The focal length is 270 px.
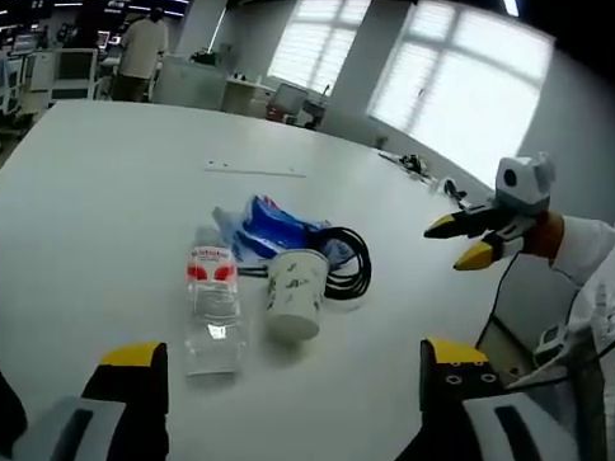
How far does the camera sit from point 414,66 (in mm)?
2376

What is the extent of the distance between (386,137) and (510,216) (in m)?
2.73

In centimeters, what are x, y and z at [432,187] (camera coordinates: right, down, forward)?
(74.3, -25.2, 145.3)

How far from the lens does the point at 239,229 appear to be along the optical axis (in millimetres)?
361

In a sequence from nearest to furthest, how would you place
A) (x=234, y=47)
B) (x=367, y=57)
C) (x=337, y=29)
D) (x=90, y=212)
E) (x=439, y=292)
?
(x=90, y=212) → (x=439, y=292) → (x=367, y=57) → (x=337, y=29) → (x=234, y=47)

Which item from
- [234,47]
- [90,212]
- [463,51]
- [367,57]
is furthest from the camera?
[234,47]

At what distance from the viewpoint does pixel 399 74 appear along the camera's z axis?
2.53 m

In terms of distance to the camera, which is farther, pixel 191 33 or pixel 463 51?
pixel 191 33

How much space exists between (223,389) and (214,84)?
1.76 m

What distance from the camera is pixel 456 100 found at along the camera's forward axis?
212.8 cm

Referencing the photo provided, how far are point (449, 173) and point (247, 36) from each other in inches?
200.08

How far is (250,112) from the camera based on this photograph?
3.00m

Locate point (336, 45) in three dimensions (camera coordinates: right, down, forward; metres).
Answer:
(0.437, -2.604, 3.111)

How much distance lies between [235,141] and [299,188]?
0.953 feet

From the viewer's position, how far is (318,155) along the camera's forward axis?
0.97 metres

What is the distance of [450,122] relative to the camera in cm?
222.2

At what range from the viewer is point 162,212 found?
1.166 ft

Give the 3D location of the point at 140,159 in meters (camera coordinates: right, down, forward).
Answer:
(-0.339, -0.145, 0.456)

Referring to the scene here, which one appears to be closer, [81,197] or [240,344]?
[240,344]

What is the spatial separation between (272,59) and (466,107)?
137.04 inches

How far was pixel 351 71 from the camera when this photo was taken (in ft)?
9.70

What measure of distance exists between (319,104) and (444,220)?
3259mm

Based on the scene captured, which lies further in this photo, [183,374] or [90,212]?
[90,212]
